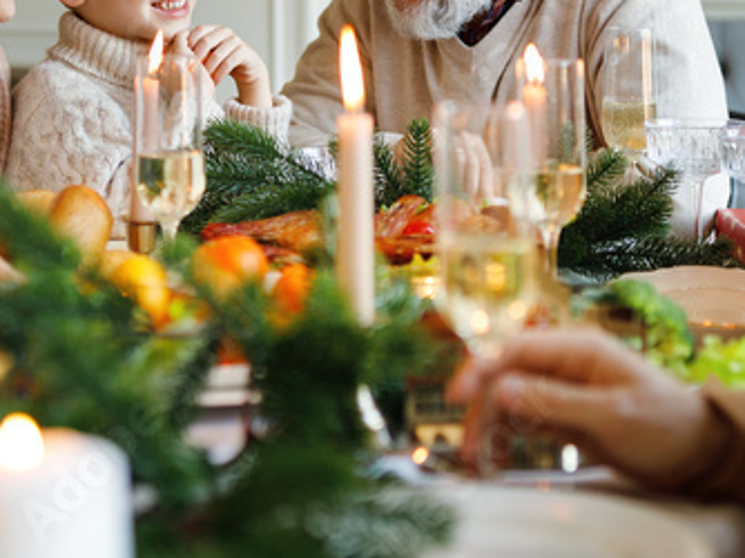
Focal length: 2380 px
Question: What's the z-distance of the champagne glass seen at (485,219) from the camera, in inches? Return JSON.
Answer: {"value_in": 73.9}

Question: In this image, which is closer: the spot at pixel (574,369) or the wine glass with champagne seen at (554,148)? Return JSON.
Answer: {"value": "spot at pixel (574,369)"}

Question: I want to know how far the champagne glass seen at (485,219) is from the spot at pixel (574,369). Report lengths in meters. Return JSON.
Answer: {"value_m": 0.189}

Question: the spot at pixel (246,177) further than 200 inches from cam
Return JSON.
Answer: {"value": false}

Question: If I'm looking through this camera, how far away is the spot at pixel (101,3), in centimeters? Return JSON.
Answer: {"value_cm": 327.1}

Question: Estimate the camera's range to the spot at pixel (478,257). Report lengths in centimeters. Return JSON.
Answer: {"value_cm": 169.7}

